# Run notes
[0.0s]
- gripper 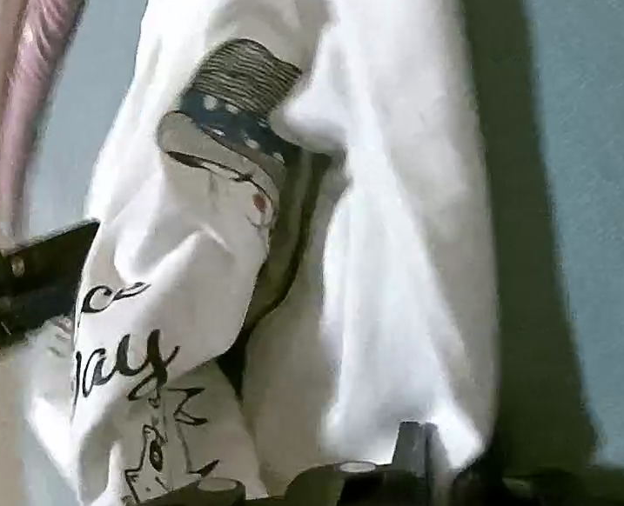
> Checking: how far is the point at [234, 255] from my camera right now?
about 18.8 cm
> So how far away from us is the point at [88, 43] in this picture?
about 81.4 cm
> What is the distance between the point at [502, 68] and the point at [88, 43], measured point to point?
about 79.5 cm
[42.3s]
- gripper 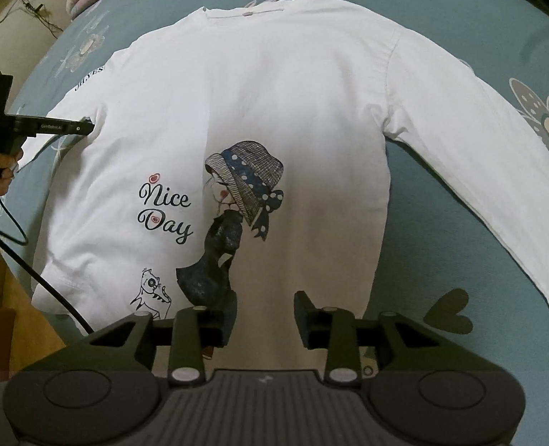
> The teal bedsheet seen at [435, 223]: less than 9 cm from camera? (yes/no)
no
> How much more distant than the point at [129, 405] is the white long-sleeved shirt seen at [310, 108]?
about 22.5 cm
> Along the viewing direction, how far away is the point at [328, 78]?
about 26.8 cm
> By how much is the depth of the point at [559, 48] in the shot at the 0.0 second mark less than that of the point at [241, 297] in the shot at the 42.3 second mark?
10.0 cm
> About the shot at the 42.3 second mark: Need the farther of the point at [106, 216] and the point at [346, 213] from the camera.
the point at [106, 216]
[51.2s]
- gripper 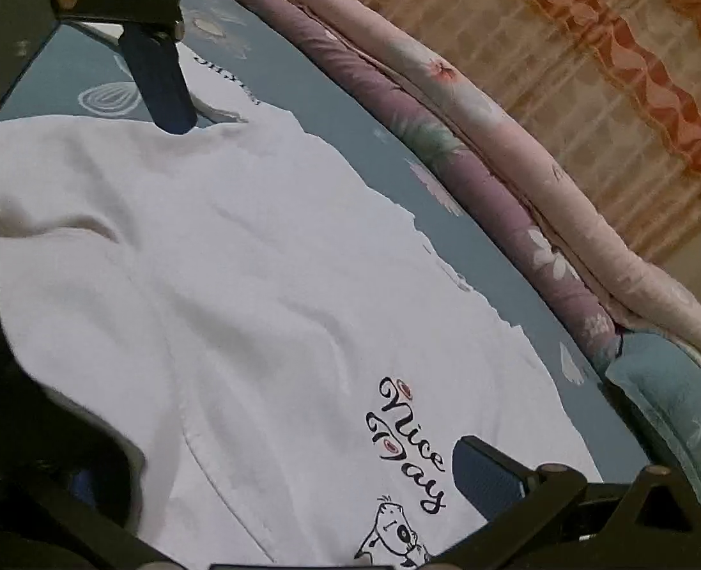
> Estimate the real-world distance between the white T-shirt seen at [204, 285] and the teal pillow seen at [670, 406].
about 91.9 cm
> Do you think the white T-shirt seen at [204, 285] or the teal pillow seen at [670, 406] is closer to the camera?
the white T-shirt
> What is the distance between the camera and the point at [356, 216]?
about 43.0 cm
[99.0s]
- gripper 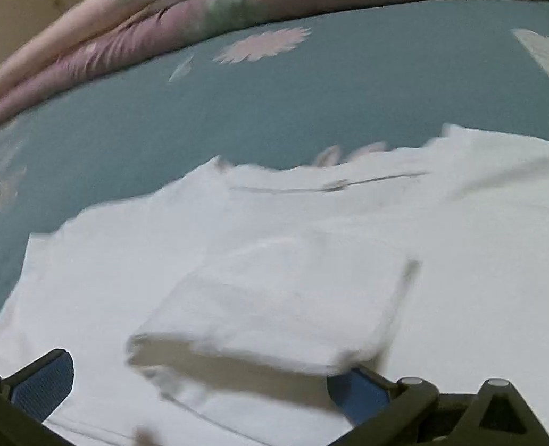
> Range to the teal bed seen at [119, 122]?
about 51.7 cm
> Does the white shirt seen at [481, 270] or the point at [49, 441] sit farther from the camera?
the white shirt seen at [481, 270]
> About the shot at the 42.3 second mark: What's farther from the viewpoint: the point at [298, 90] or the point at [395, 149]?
the point at [298, 90]
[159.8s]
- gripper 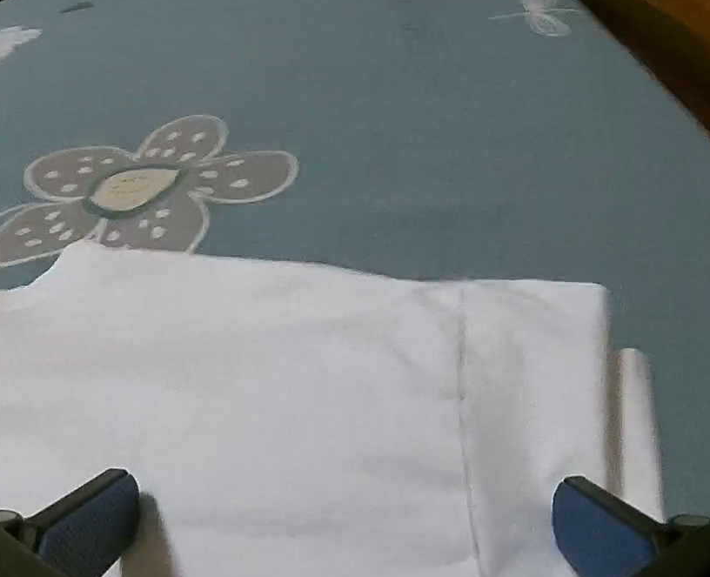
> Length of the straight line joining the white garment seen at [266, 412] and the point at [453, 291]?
about 7.5 cm
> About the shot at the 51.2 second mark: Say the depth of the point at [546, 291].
about 93.9 cm
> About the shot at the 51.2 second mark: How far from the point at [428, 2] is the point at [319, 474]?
about 281.5 cm
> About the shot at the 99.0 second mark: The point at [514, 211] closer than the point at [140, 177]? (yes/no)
yes
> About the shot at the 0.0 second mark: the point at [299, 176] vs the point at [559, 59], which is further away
the point at [299, 176]
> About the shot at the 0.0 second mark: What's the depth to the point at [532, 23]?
about 14.3 cm
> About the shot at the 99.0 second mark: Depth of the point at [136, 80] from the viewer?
about 67.8 cm
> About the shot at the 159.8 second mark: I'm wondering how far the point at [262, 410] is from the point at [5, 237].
about 18.8 cm
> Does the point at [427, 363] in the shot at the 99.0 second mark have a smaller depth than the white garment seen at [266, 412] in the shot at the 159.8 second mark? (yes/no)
yes
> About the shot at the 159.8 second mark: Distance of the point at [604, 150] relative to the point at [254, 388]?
about 21.8 cm
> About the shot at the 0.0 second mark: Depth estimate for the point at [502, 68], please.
about 14.8 cm
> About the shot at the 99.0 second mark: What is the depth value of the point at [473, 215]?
about 19.9 cm
